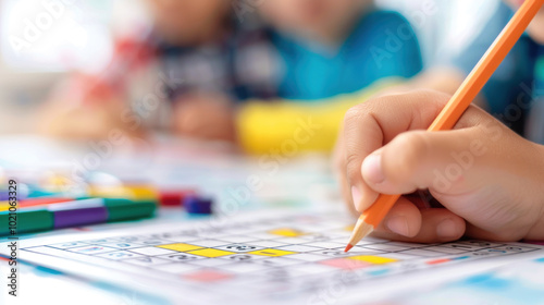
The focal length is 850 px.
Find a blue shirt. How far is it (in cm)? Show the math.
Location: (350, 59)
Endpoints: (281, 77), (417, 39)
Span in pixels = √((417 − 281)² + (77 − 39)²) = 141 px
Physical span ≈ 20.5 cm
Distance from the camera = focal length × physical span / span in pixels = 850 × 20.5 / 141 = 123.6 cm
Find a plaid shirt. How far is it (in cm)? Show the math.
Location: (188, 66)
Endpoints: (73, 80), (275, 60)
Span in pixels = √((275 − 73)² + (80 − 60)²) = 203 px
Physical span ≈ 34.3 cm
Distance from the camera = focal length × physical span / span in pixels = 850 × 34.3 / 203 = 143.6 cm
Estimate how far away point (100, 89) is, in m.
1.379
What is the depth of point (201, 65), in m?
1.449
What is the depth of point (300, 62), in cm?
132.3
